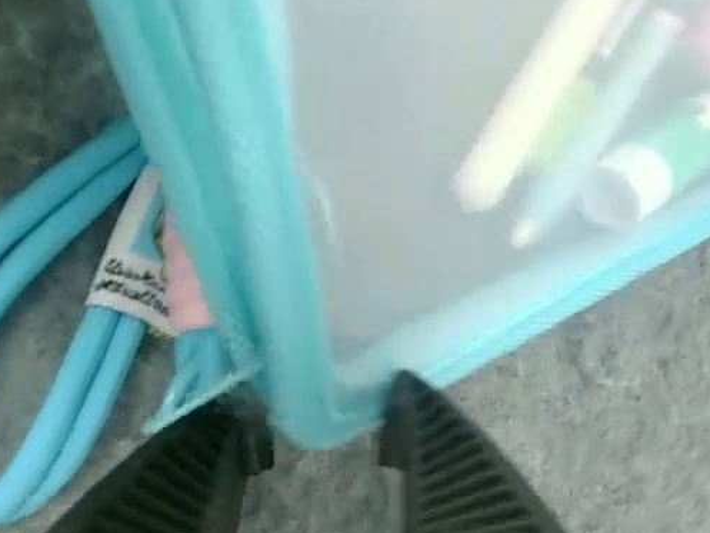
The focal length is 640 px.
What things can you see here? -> I can see a see-through pouch with pen-like items inside, some cords with a printed label, and the gripper's dark fingers on a grey surface.
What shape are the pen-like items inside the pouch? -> Long, thin cylinders
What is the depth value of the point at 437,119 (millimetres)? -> 151
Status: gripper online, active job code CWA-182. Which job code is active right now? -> CWA-182
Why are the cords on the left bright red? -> The cords on the left are actually blue, not red.
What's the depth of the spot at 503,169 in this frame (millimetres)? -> 163
